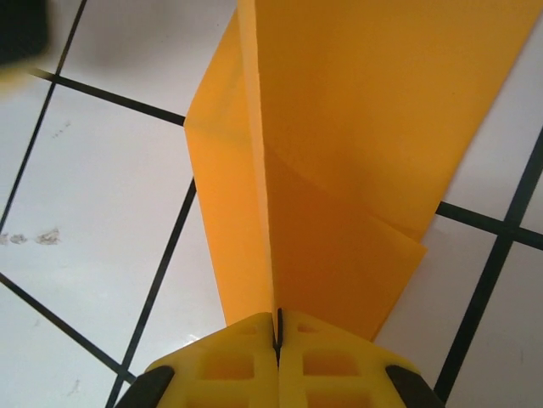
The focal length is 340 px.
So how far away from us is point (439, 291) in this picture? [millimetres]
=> About 95 millimetres
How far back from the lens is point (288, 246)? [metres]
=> About 0.108 metres
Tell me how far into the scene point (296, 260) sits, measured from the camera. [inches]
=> About 4.2 inches
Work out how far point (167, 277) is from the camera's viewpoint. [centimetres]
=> About 12.8 centimetres
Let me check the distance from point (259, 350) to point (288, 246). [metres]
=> About 0.043 metres
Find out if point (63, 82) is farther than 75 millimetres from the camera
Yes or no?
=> Yes
